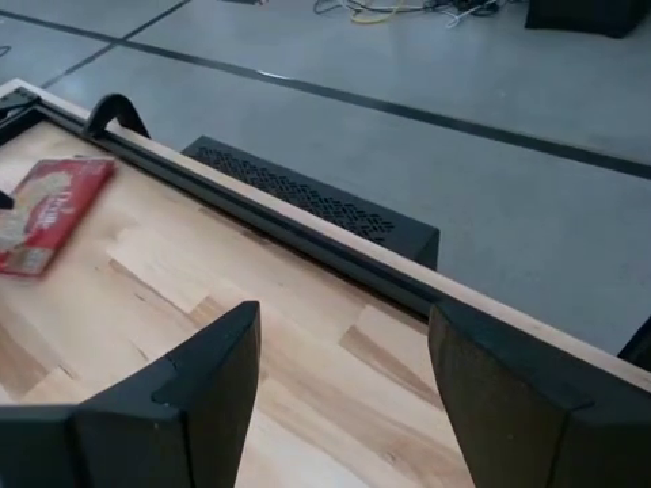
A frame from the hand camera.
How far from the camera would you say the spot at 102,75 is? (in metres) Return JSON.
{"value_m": 2.55}
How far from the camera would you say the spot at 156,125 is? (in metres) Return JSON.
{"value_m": 2.10}
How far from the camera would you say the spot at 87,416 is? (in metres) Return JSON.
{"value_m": 0.04}
